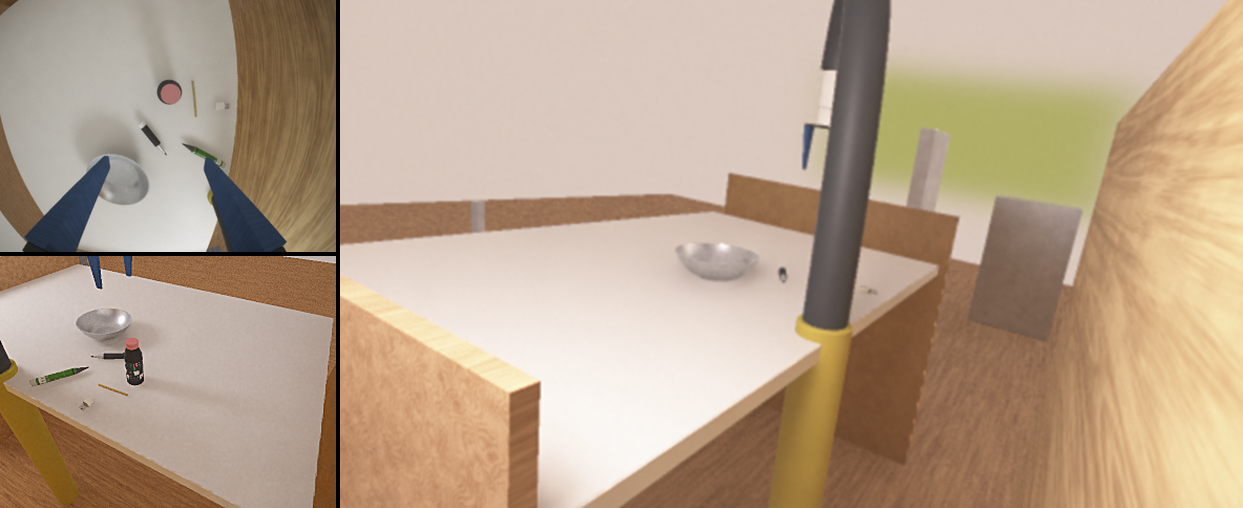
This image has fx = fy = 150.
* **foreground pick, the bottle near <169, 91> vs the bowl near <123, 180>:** the bottle
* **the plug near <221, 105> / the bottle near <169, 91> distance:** 0.167 metres
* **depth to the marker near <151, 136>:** 0.342 metres
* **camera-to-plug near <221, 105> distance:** 0.331 metres
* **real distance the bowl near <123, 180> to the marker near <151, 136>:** 0.168 metres
